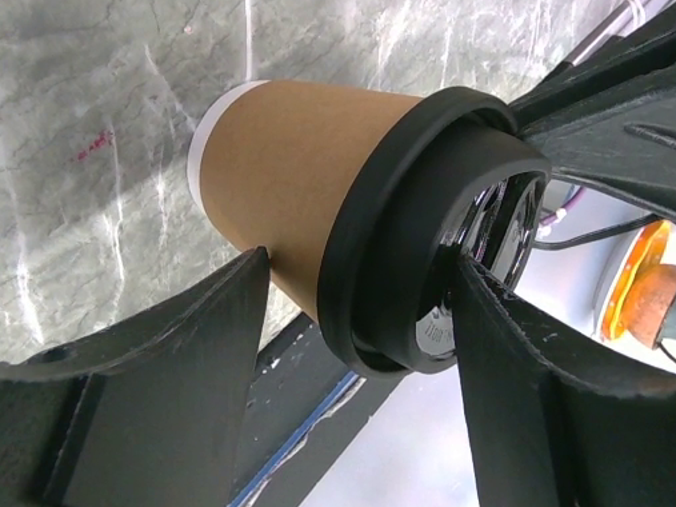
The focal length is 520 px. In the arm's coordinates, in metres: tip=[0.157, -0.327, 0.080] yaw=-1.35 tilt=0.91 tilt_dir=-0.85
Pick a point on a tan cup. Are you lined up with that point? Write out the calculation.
Tan cup: at (279, 151)
Where the gripper would land, going straight down: (356, 264)
Gap right in the picture: about -0.005 m
Gap up in the picture: about 0.029 m
Picture right, in the arm's axes = (cos(yaw), sin(yaw)) = (cos(-1.35), sin(-1.35)) = (0.219, -0.976)
Picture up, in the arm's axes = (-sin(yaw), cos(yaw)) = (0.976, 0.219)
Move = gap right * picture right + gap up * picture up = -0.005 * (0.219, -0.976) + 0.029 * (0.976, 0.219) = (0.027, 0.011) m
Target = tip + move = (0.157, -0.327) + (0.027, 0.011) = (0.184, -0.316) m
Distance to move = sqrt(0.027^2 + 0.011^2) = 0.029 m
Lined up (within 0.02 m)? 0.029 >= 0.02, so no
